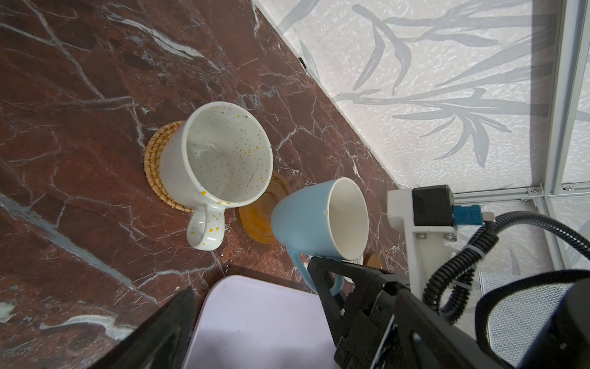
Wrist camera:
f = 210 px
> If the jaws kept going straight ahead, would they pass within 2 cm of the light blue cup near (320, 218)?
nope
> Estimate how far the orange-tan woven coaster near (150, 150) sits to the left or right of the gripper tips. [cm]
left by 15.5 cm
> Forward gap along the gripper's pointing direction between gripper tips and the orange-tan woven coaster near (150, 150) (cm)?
15.9 cm
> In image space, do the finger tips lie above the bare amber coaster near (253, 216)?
nope
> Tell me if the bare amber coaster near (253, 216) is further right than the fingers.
nope
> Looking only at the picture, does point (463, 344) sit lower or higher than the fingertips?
lower
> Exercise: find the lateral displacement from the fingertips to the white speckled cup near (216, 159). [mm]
left by 97 mm
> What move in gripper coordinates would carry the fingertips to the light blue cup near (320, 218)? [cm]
right by 2.8 cm / down by 3.2 cm / forward by 10.6 cm
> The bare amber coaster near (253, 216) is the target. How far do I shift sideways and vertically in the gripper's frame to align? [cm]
left by 5.7 cm / down by 8.8 cm
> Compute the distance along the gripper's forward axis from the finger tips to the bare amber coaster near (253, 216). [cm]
19.1 cm
